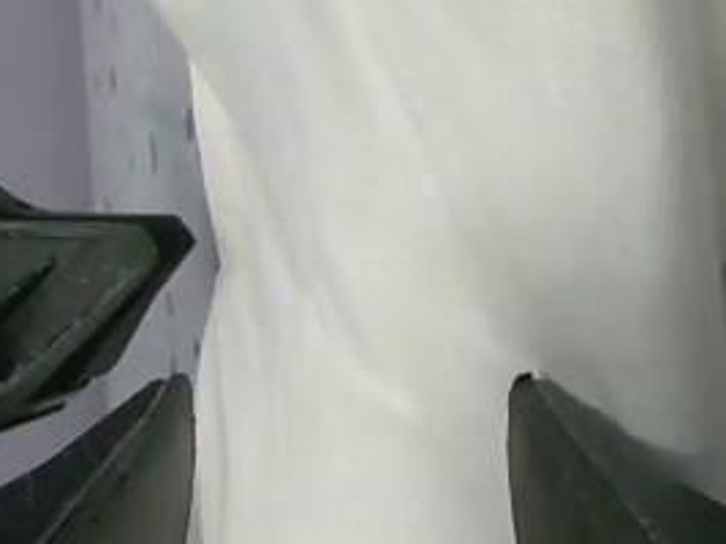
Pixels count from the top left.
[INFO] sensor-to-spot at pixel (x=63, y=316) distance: 33.5 cm.
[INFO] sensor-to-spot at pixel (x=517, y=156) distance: 13.0 cm.
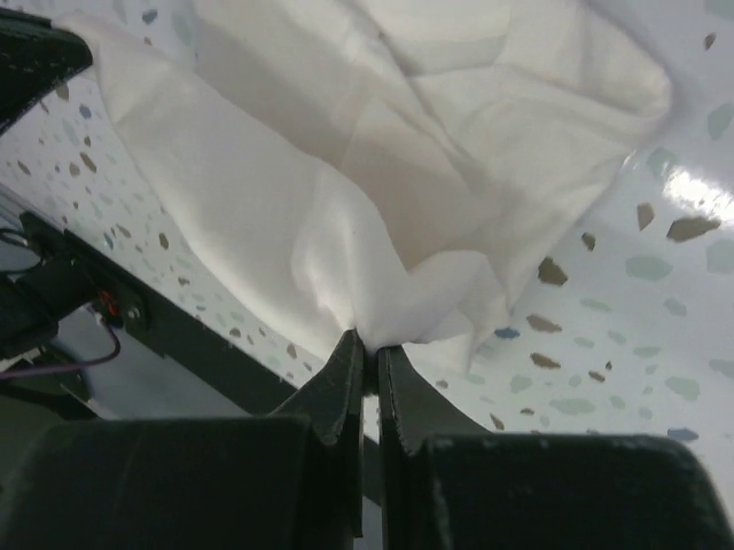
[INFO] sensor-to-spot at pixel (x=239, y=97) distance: 28.0 cm.
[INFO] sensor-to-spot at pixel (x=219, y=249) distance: 17.5 cm.
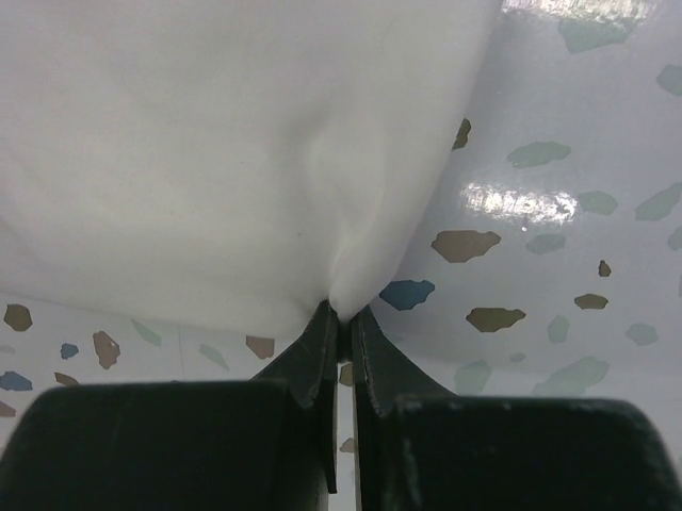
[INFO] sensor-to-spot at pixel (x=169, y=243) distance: 14.2 cm.
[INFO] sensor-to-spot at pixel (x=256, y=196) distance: 13.4 cm.
